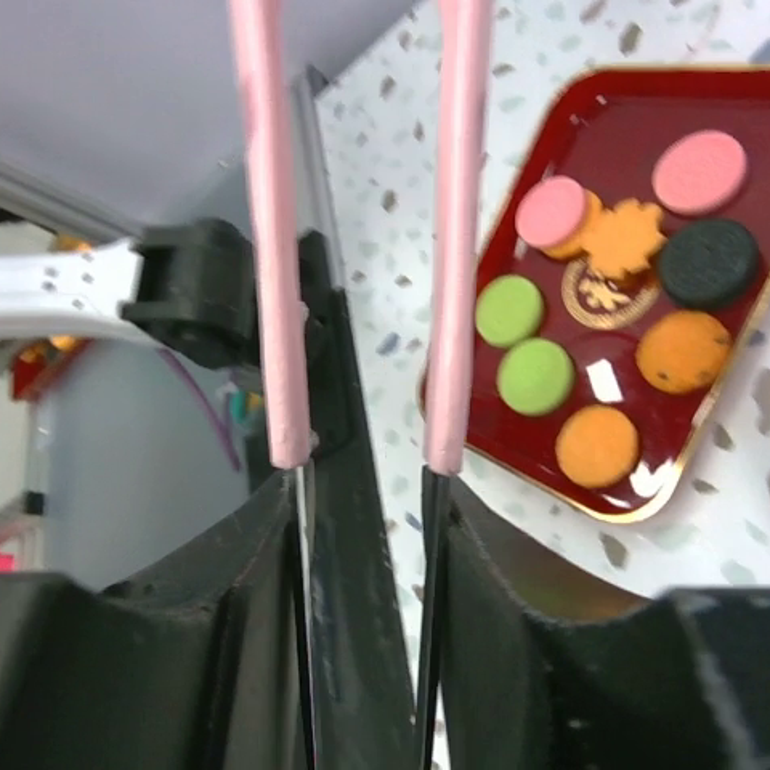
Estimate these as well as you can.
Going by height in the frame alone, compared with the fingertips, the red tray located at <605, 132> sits higher.
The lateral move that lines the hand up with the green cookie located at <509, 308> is 8.4 centimeters right.
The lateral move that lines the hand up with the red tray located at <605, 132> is 14.3 centimeters right.
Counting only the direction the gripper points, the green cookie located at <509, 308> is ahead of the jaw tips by 20.5 centimeters.
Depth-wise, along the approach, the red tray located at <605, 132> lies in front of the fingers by 28.7 centimeters.
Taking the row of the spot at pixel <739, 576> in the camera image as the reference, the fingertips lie above it.
